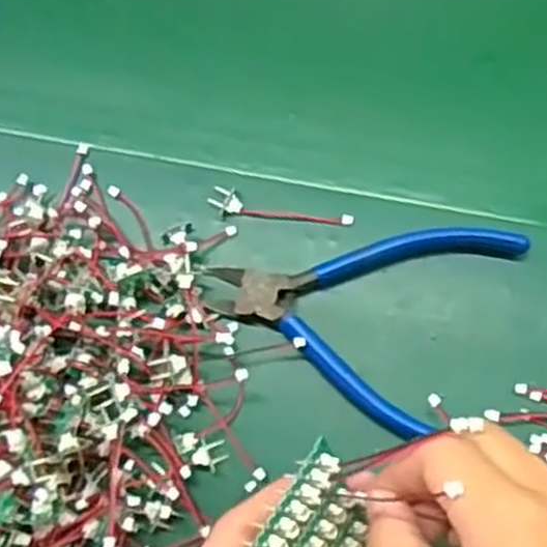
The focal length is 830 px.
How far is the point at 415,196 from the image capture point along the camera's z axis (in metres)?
0.410

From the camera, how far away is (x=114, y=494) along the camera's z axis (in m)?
0.354

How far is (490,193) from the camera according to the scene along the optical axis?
0.405 metres

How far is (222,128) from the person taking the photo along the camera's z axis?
0.433 metres

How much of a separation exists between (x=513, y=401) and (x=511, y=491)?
11.7cm

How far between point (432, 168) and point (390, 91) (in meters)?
0.048

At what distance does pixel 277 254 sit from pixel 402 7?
15.4cm

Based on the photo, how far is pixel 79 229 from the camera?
39.6 centimetres

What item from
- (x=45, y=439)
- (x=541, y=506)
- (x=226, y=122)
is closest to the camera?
(x=541, y=506)

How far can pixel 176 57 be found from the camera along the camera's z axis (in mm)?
450

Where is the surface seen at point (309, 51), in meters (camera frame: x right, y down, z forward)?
(0.019, -0.116, 0.441)

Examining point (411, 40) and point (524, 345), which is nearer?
point (524, 345)

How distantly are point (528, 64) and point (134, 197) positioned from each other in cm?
21.0

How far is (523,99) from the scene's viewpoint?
16.43 inches

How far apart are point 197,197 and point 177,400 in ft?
0.330

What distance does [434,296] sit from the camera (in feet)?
1.256

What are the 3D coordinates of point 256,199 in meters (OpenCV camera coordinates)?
(-0.008, -0.036, 0.406)

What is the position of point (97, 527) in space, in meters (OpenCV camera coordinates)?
(-0.073, 0.107, 0.354)

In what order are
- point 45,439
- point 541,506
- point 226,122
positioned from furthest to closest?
point 226,122
point 45,439
point 541,506

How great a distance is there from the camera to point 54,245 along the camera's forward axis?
1.287 feet

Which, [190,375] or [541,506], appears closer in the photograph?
[541,506]

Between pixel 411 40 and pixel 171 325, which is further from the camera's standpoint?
pixel 411 40
